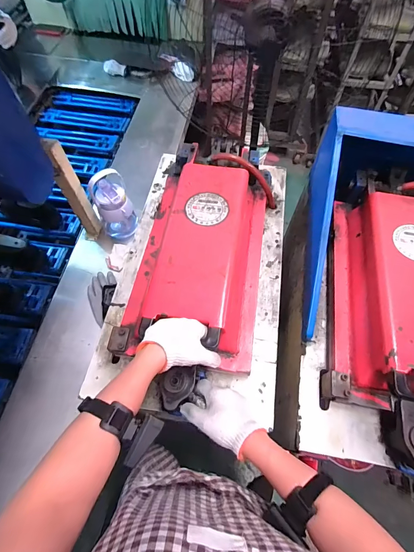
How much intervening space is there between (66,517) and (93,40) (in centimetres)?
204.8

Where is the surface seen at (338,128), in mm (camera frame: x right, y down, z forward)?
(303, -339, 673)

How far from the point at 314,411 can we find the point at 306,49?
1.747m

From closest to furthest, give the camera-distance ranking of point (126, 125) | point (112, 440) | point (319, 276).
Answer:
point (112, 440)
point (319, 276)
point (126, 125)

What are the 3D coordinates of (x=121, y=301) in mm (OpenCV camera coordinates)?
(-203, 61, 720)

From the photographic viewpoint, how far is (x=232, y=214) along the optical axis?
67.0 centimetres

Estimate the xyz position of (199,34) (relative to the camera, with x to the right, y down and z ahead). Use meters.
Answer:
(-0.036, -1.151, 1.412)

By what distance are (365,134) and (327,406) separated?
607 millimetres

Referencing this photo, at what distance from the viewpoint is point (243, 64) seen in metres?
1.348

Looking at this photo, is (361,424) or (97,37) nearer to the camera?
(361,424)

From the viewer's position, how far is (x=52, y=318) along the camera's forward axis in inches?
33.48

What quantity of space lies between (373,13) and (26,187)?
65.29 inches

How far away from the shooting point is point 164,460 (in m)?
0.677

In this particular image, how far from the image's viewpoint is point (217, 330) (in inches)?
21.42

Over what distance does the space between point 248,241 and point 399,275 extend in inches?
13.03

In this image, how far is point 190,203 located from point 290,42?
1.425 meters

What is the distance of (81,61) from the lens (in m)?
1.617

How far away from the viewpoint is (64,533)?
1.075 ft

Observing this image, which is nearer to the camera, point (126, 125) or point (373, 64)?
point (126, 125)

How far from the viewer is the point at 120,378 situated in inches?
17.57

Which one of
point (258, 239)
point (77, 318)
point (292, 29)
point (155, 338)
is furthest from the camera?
point (292, 29)

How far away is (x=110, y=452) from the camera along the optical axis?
0.405 meters

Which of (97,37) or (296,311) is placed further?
(97,37)
